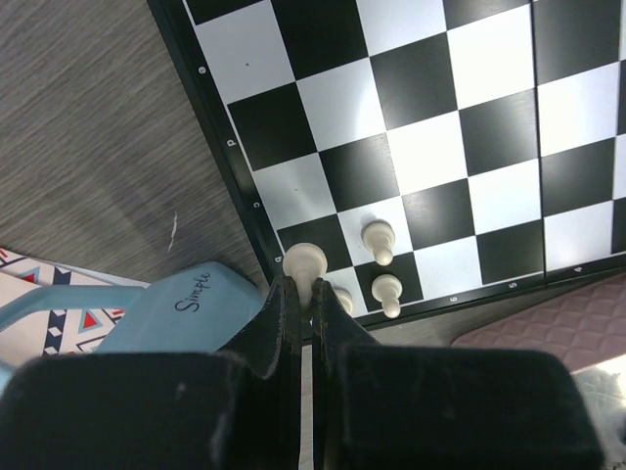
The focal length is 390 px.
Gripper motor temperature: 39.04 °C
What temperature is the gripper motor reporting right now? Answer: 39.04 °C
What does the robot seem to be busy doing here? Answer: Moving a chess piece
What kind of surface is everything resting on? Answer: A grey wood-grain surface
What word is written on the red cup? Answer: Simple, but the cup is blue
Is the spot at pixel column 483, row 311 nearer to the point the photo was taken from than the off-white pawn at column 304, row 260? Return JSON. Answer: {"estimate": false}
